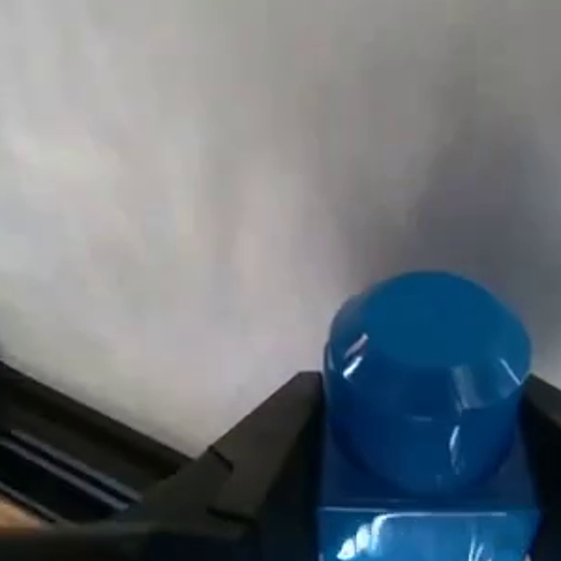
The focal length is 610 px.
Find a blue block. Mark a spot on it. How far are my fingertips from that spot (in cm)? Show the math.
Where the fingertips would meet: at (413, 407), depth ~ 10.9 cm
Blue block: at (421, 554), depth ~ 8.3 cm
Forward = object depth - fingertip depth = 8.3 - 10.9 = -2.6 cm
Right of the fingertips ~ -0.1 cm
Down from the fingertips ~ 1.6 cm
Distance = sqrt(forward**2 + right**2 + down**2) = sqrt((-2.6)**2 + (-0.1)**2 + 1.6**2) = 3.1 cm
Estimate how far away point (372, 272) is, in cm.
12.0
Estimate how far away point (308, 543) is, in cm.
8.5
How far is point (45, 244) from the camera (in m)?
0.166
